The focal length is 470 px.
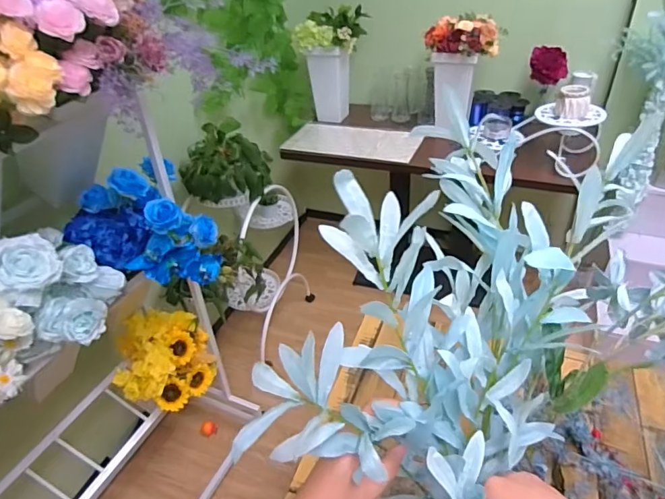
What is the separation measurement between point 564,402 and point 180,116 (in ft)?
5.12

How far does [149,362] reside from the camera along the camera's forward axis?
1.26m

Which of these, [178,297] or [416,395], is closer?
[416,395]

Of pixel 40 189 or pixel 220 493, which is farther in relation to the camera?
pixel 220 493

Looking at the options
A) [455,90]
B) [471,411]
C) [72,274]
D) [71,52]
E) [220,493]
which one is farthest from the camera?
[455,90]

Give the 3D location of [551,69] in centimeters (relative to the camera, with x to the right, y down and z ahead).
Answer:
(79.7, -65.4, 170.4)

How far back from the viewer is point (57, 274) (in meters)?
0.88

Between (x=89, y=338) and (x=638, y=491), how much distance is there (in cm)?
102.0

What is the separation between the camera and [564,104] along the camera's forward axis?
4.878ft

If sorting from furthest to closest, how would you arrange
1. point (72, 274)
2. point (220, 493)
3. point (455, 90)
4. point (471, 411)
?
point (455, 90)
point (220, 493)
point (72, 274)
point (471, 411)

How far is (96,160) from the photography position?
1148 mm

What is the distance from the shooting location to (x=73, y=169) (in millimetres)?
1123

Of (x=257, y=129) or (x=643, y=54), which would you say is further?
(x=257, y=129)

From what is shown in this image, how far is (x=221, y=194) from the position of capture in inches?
60.53

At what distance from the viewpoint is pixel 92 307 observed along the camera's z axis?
0.94m

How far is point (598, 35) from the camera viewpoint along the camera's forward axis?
5.563 ft

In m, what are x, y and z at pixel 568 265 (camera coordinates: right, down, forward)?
(0.188, 0.013, 0.374)

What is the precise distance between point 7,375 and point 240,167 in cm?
89.3

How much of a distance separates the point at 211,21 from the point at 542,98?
127.0cm

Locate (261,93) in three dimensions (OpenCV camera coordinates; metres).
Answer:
(-0.298, -0.651, 1.960)

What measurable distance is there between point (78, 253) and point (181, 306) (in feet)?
2.13

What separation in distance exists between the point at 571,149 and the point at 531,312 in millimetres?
1324

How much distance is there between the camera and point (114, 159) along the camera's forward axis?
1.13m
